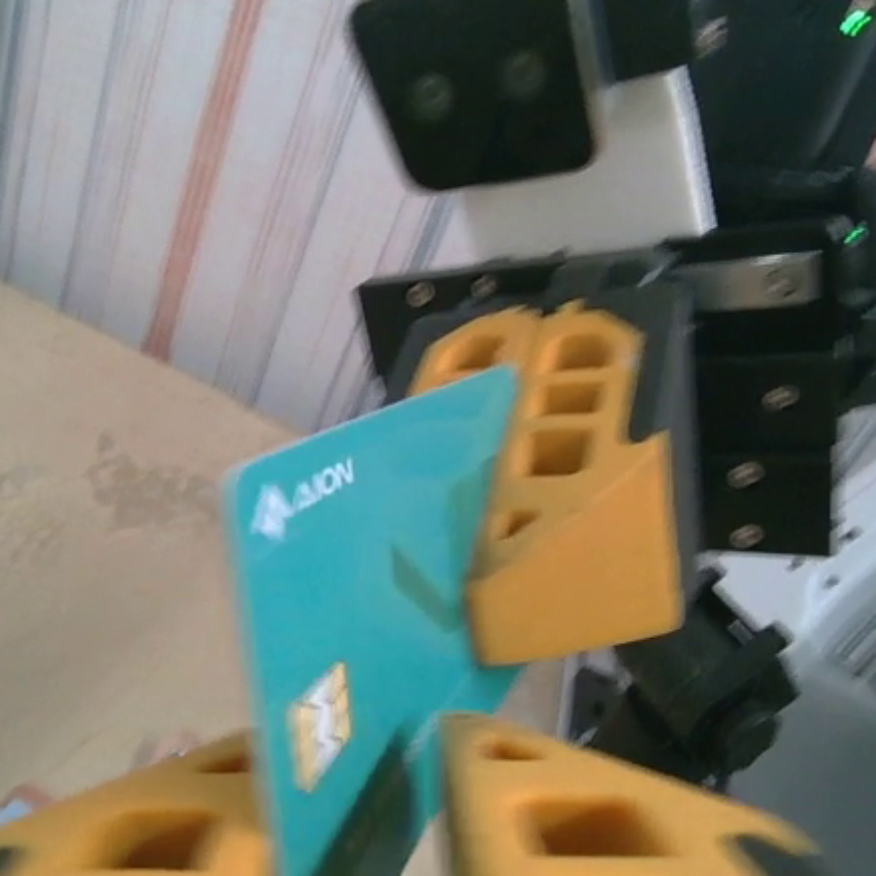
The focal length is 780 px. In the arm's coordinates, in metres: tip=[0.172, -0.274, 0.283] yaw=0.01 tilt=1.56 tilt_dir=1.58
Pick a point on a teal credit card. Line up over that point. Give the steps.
Teal credit card: pixel (365, 570)
Spot straight below the gripper: (363, 749)
Gap right in the picture ≈ -0.008 m
Gap up in the picture ≈ 0.003 m
Picture right, in the arm's axes = (cos(yaw), sin(yaw)) = (cos(0.01), sin(0.01)) = (1.000, 0.010)
Picture up, in the arm's axes = (-sin(yaw), cos(yaw)) = (-0.010, 1.000)
Move = gap right × picture right + gap up × picture up = -0.008 × (1.000, 0.010) + 0.003 × (-0.010, 1.000) = (-0.008, 0.003) m
Target = tip + move = (0.172, -0.274) + (-0.008, 0.003) = (0.164, -0.271) m
Length of the move = √((-0.008)² + 0.003²) = 0.009 m
Already lined up (within 0.02 m)? 0.009 < 0.02, so yes
